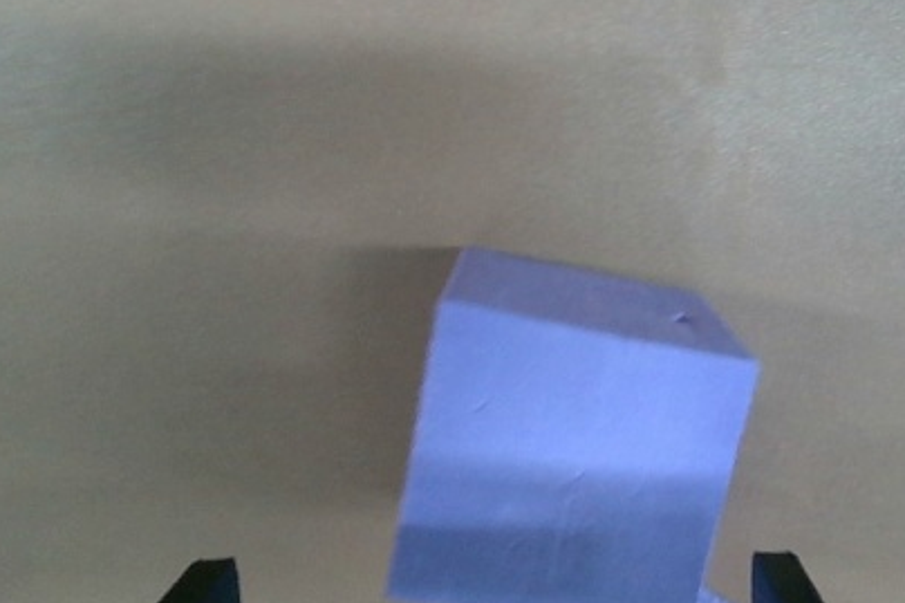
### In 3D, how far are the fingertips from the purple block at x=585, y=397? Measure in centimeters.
3.7

